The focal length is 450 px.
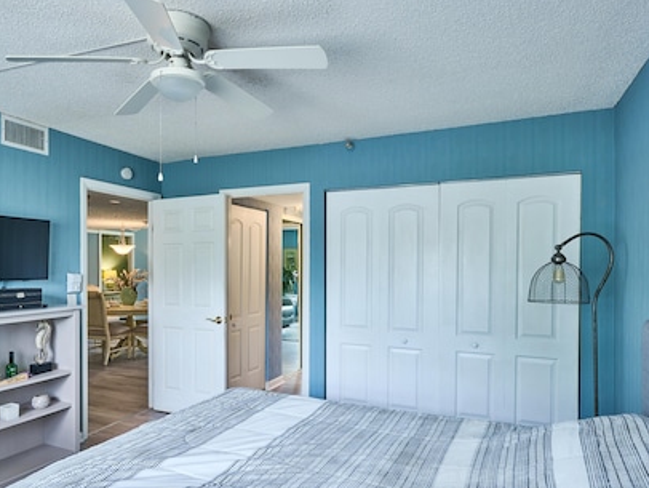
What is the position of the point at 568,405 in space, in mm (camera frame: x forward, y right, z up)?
(3186, 1642, -1103)

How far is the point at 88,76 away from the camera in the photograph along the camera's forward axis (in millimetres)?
2464

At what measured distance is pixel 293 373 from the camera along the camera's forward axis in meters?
5.99

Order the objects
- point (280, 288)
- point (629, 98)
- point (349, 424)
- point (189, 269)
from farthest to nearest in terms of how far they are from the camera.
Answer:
point (280, 288)
point (189, 269)
point (629, 98)
point (349, 424)

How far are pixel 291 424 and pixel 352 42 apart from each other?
1810 millimetres

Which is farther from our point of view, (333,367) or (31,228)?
(333,367)

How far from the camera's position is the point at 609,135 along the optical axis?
126 inches

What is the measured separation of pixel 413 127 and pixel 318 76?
1226mm

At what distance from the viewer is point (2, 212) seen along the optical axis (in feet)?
9.90

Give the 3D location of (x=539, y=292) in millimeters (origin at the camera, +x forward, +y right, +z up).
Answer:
(3136, 1420, -325)

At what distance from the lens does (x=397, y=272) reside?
3.65 meters

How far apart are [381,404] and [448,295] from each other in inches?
40.5

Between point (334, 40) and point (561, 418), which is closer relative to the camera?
point (334, 40)

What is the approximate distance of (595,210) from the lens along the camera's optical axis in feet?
10.6

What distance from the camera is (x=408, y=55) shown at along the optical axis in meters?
2.33

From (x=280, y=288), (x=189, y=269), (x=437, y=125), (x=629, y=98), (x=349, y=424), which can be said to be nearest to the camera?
(x=349, y=424)

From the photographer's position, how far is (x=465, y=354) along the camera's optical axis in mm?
3417

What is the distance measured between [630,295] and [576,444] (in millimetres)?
1447

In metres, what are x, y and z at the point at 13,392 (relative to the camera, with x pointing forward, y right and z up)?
(3.10, -2.27, -1.08)

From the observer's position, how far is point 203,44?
1.93 metres

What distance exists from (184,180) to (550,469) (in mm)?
3872

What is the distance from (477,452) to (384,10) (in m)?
1.81
